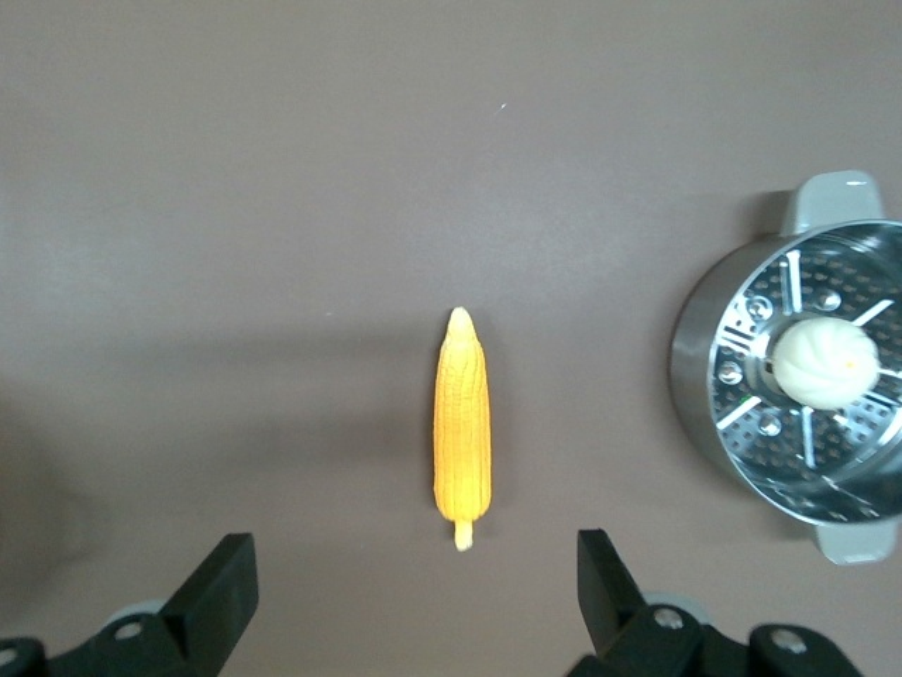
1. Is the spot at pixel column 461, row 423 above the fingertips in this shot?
yes
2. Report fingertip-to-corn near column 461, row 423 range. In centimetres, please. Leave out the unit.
28.6
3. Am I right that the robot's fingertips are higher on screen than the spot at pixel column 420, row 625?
yes
